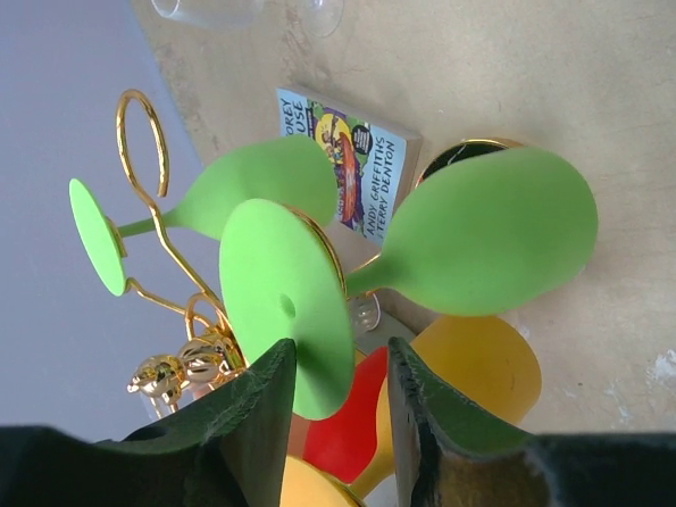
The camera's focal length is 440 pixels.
Operator: If a depth image from this camera shows near things brighter, would the disc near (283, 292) appear brighter than the book?
Robot: yes
Operator: Considering only the book and the disc, is the book in the background or the foreground?
Robot: the background
